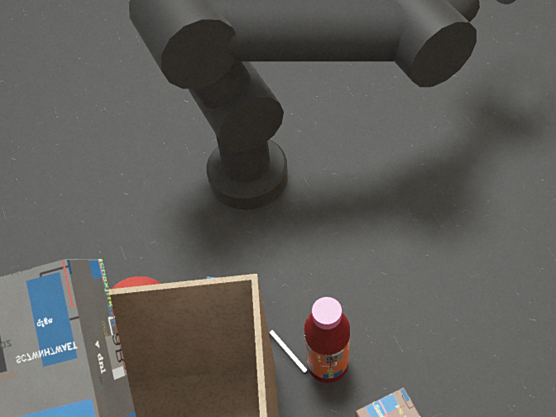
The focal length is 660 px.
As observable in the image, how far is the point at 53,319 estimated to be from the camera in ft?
1.64

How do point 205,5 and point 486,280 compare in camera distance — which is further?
point 486,280

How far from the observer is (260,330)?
579 mm

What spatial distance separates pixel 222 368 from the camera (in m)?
0.78

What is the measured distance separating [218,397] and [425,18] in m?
0.48

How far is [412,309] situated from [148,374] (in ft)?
1.08

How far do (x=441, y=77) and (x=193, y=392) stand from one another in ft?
1.52

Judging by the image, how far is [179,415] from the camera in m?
0.76

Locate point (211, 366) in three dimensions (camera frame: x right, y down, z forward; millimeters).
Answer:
(-77, 183, 769)

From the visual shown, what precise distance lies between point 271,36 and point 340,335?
1.047ft

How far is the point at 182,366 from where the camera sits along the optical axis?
76.4cm

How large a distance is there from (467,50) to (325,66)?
1.251 feet

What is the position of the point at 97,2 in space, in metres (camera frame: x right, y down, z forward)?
(-0.324, -0.371, 1.204)

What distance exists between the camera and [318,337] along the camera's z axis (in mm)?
685

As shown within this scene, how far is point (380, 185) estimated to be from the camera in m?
0.93

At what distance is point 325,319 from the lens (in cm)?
66.4

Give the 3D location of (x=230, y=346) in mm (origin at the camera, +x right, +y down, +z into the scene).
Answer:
(-52, 151, 727)

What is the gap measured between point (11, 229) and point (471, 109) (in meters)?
0.69

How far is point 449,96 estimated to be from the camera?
1019 millimetres
